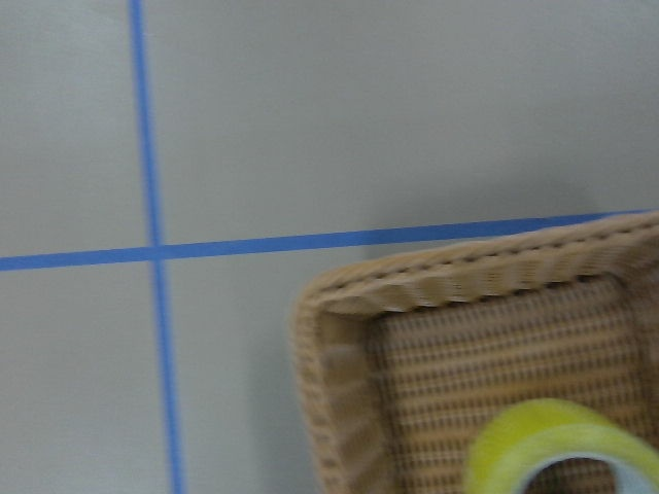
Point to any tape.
(561, 448)
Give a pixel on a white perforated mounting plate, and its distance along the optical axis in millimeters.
I can't see the white perforated mounting plate here.
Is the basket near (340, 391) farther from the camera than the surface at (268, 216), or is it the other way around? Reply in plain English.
The surface at (268, 216) is the more distant one.
